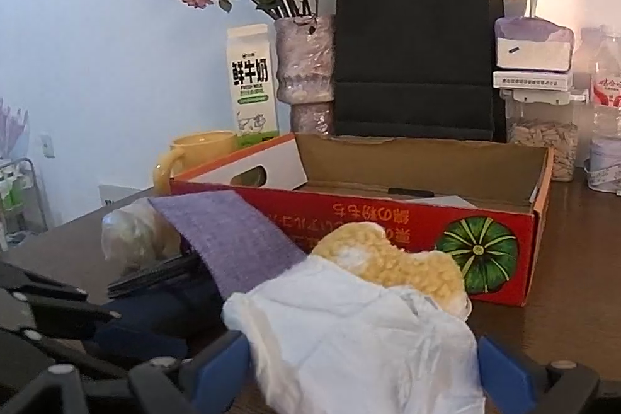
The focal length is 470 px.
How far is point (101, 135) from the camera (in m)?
1.284
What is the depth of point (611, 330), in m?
0.287
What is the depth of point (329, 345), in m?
0.133
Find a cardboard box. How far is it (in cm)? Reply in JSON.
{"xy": [493, 179], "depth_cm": 52.5}
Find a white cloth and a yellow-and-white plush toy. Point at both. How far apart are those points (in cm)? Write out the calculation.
White cloth: at (367, 367), depth: about 12.9 cm
Yellow-and-white plush toy: at (360, 247), depth: about 28.0 cm
Difference in the image plane: about 2.8 cm
Depth difference = 28.0 - 12.9 = 15.1 cm
Straight-line distance = sqrt(difference in the image plane^2 + depth difference^2) = sqrt(2.8^2 + 15.1^2) = 15.4 cm
